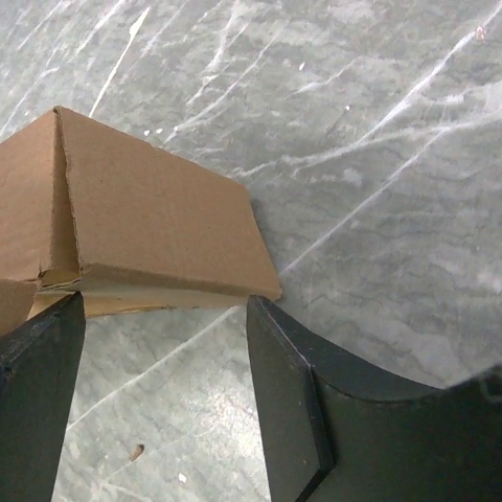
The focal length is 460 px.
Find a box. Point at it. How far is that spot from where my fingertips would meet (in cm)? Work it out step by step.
Where the fingertips would meet: pixel (166, 306), depth ≈ 14.9 cm
Box: pixel (78, 211), depth ≈ 12.7 cm
Ahead = object depth − fingertip depth = 12.7 − 14.9 = -2.2 cm
Right of the fingertips ≈ -2.4 cm
Down from the fingertips ≈ -2.9 cm
Distance = √(ahead² + right² + down²) = √((-2.2)² + (-2.4)² + (-2.9)²) = 4.4 cm
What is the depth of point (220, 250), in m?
0.163
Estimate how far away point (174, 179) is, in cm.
16.3
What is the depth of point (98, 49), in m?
0.329
